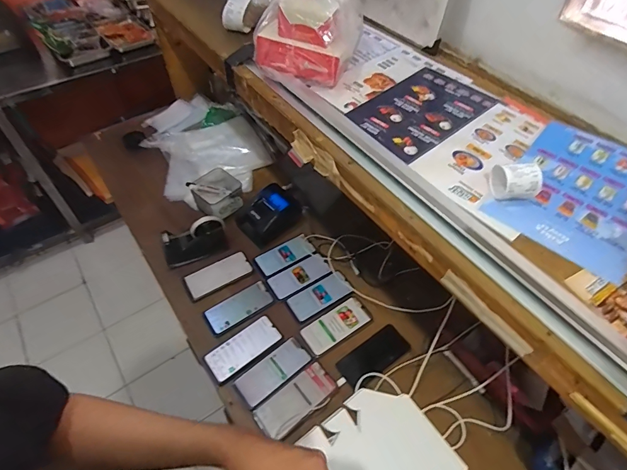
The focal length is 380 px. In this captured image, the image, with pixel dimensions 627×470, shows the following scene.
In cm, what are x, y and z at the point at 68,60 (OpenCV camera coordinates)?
(-90.7, -64.7, 142.3)

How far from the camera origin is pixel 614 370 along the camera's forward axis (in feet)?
1.42

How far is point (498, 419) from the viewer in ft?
2.48

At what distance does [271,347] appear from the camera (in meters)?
0.85

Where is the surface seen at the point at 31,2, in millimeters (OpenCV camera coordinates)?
(-1131, -937, 1543)

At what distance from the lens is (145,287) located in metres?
1.81

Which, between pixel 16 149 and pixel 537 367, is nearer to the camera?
pixel 537 367

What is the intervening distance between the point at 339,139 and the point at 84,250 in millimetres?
1670

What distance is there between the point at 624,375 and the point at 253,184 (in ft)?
3.21

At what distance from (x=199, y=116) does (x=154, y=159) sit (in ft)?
0.82

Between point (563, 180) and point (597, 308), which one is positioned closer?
point (597, 308)

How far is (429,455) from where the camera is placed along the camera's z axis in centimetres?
71.9

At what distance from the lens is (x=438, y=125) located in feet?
2.36

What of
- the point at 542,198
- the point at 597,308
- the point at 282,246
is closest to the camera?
the point at 597,308

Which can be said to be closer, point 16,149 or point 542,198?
point 542,198

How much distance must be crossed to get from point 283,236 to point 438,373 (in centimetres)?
50.4

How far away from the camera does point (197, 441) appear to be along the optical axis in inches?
15.90

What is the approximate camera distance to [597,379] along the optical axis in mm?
438

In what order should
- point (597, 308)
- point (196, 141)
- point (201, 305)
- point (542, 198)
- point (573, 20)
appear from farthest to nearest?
point (196, 141) → point (201, 305) → point (573, 20) → point (542, 198) → point (597, 308)

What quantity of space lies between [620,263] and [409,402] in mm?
452

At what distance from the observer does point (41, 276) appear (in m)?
1.79

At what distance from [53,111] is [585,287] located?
5.998 ft

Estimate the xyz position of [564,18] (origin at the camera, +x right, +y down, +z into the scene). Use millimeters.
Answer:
(462, -399, 684)
